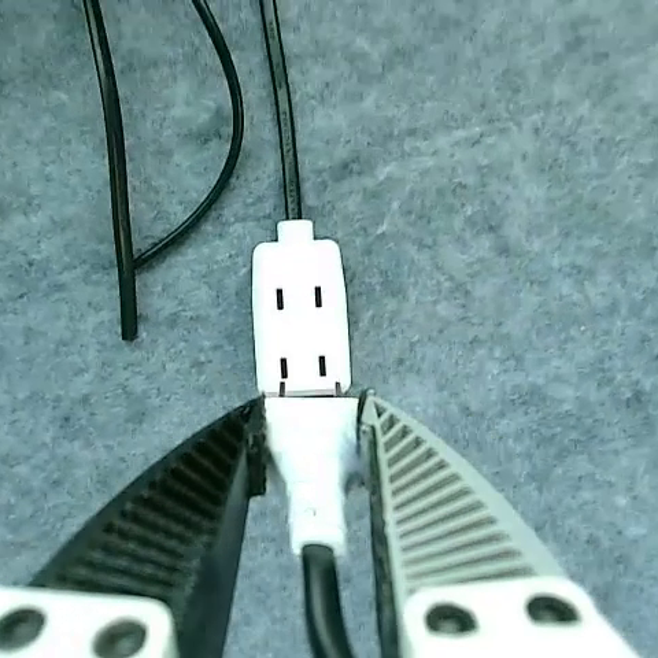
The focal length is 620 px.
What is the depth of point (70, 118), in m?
0.206
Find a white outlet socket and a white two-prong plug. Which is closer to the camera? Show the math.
White outlet socket: pixel (303, 313), depth: about 19.1 cm
White two-prong plug: pixel (311, 480), depth: about 12.2 cm
Compare the depths: 12.2 < 19.1
Closer: white two-prong plug
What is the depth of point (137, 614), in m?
0.073
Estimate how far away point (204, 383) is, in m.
0.211
